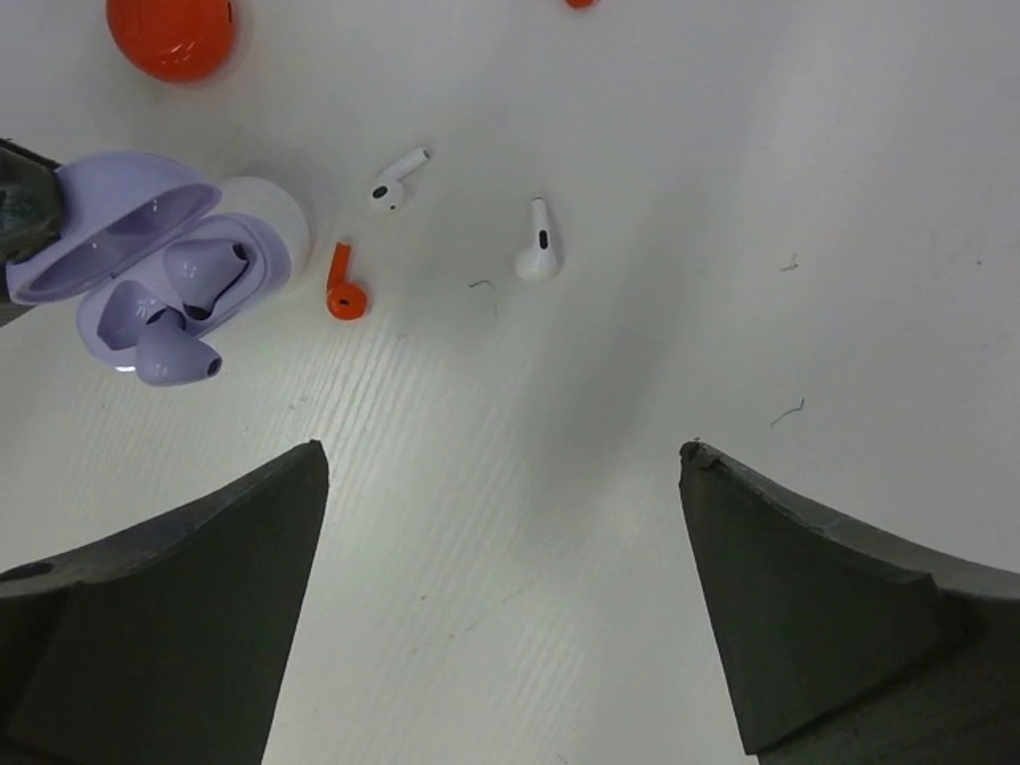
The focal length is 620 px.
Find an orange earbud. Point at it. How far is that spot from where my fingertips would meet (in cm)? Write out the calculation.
Where the fingertips would meet: pixel (502, 455), depth ≈ 14.9 cm
Orange earbud: pixel (345, 298), depth ≈ 25.2 cm
Forward = object depth − fingertip depth = 25.2 − 14.9 = 10.3 cm
Right of the fingertips ≈ -6.5 cm
Down from the fingertips ≈ -5.2 cm
Total distance = √(forward² + right² + down²) = √(10.3² + (-6.5)² + (-5.2)²) = 13.2 cm
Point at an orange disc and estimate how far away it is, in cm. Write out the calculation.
Pixel: (179, 40)
Opposite edges: (115, 41), (233, 41)
Size in the image = 233 − 115 = 118 px
Real size ≈ 4.4 cm
Distance = focal length × real size ÷ size in the image = 620 × 4.4 ÷ 118 = 23.1 cm
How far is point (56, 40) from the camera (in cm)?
26.5
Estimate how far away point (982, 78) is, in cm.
23.7
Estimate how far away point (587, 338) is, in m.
0.256
